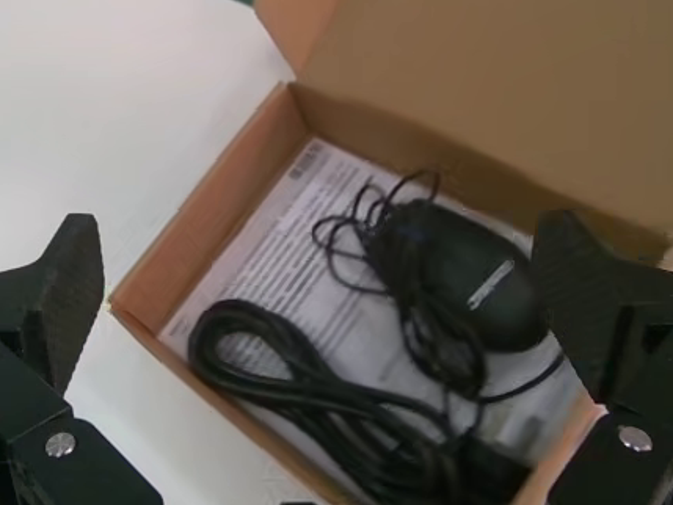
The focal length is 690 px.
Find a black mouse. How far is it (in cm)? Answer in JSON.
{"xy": [476, 270], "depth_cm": 32.4}
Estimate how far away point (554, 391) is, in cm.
31.2
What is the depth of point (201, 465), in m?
0.355
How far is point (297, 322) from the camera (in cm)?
36.3
